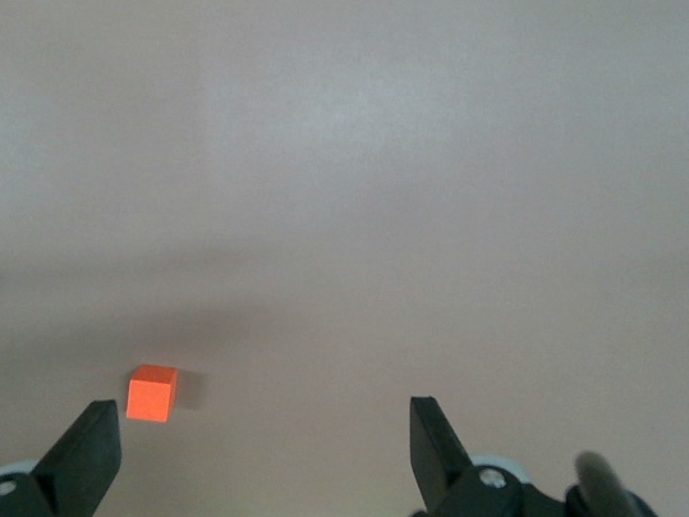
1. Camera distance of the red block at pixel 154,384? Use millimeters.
598 millimeters
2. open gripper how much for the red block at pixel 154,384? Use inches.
2.1 inches
